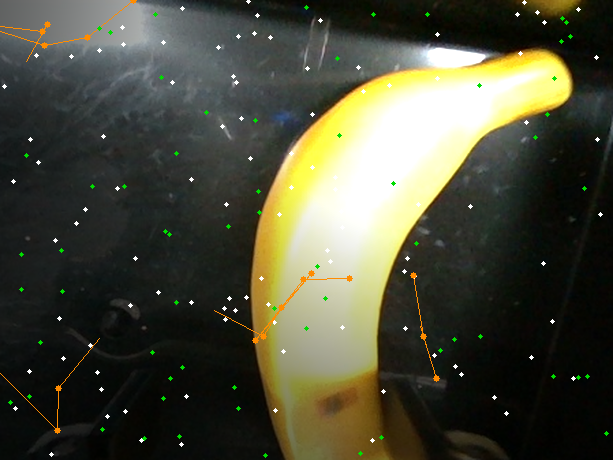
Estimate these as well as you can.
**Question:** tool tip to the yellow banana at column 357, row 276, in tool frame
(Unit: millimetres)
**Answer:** right 23 millimeters, up 48 millimeters, back 24 millimeters

